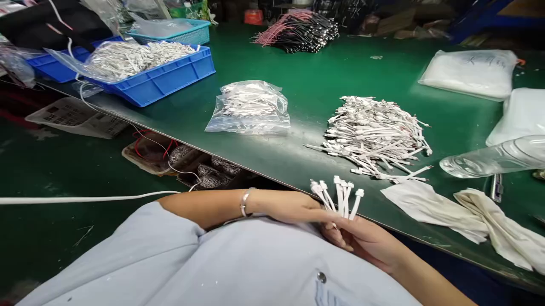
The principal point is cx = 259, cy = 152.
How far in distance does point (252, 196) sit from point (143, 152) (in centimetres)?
117.9

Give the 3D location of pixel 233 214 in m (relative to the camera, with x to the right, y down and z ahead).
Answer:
(-0.040, 0.126, 0.206)

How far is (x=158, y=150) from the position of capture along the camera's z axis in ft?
3.380

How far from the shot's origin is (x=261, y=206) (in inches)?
7.65

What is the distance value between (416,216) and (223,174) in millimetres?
845

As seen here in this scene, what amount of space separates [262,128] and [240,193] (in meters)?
0.231

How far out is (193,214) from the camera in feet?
0.685

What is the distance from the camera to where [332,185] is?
149.5 centimetres

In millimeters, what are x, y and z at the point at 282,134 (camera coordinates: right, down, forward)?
(63, -66, 369)

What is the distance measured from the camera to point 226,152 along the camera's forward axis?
1.114 meters

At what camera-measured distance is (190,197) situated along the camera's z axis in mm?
220

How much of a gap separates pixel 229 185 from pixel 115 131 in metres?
1.528

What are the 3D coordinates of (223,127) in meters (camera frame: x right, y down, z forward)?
(-0.097, -0.092, 0.367)

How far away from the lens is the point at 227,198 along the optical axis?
8.24 inches

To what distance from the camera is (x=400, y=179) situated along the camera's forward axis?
0.897 feet

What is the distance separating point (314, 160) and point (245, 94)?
981 millimetres

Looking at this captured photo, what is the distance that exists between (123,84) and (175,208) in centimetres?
45.5

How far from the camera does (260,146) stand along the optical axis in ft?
3.644
